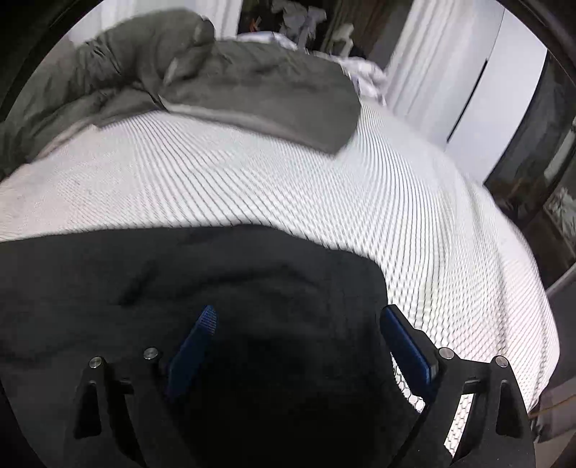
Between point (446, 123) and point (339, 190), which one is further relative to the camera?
point (446, 123)

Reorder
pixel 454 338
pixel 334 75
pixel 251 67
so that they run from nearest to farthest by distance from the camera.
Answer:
1. pixel 454 338
2. pixel 251 67
3. pixel 334 75

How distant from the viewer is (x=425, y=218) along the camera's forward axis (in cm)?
30.6

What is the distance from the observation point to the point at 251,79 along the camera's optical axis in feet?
1.49

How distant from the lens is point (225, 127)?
0.33m

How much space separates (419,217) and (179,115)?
18.82 inches

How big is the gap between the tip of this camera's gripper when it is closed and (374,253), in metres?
0.14

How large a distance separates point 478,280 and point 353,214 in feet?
0.71

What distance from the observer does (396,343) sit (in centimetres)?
9.3

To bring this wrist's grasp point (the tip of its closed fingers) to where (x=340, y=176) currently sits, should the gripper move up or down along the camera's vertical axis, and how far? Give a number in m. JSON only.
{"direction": "up", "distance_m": 0.139}

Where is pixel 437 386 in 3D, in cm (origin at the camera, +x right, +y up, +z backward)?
(4.7, -4.6, -5.1)

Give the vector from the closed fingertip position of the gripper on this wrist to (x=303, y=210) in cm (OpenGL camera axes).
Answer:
(0.7, 7.7, -11.9)

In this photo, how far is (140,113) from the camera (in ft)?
1.14

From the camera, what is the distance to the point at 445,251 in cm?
26.7

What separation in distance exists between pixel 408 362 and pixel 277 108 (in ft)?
1.43

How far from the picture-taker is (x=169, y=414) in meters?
0.04

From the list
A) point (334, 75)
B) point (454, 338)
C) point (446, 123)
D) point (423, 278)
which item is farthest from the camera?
point (446, 123)

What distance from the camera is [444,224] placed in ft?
1.01

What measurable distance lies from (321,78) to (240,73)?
268 mm

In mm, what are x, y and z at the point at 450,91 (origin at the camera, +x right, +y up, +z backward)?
(1253, 1254, -1118)

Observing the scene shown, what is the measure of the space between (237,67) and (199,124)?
11.96 inches

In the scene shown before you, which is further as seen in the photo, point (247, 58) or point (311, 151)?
point (247, 58)

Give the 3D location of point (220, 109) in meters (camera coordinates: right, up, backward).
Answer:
(-0.141, 0.254, -0.339)

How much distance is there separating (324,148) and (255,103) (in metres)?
0.18

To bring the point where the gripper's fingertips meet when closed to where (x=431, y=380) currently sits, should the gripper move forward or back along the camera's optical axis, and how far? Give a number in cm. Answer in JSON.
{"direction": "back", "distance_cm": 7.2}

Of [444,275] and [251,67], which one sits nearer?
[444,275]

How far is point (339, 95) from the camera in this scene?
546mm
